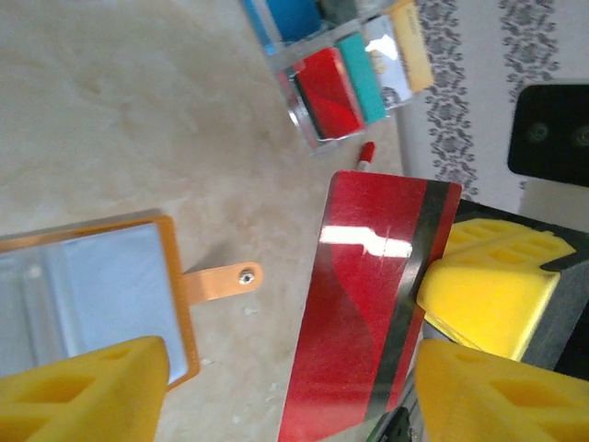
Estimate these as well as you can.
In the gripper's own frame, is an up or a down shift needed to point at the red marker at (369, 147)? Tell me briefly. You'd move down.
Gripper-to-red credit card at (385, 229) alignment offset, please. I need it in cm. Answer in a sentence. Centering the claw on the red credit card at (385, 229) means moving it 2.6 centimetres to the right and 2.6 centimetres up.
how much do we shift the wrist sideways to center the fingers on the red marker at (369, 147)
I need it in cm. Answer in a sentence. I need to move sideways to line up with the red marker at (369, 147), and the move is 10.5 centimetres to the right.
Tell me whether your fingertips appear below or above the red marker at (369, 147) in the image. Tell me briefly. The fingertips appear below the red marker at (369, 147) in the image.
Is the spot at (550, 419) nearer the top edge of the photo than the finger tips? No.
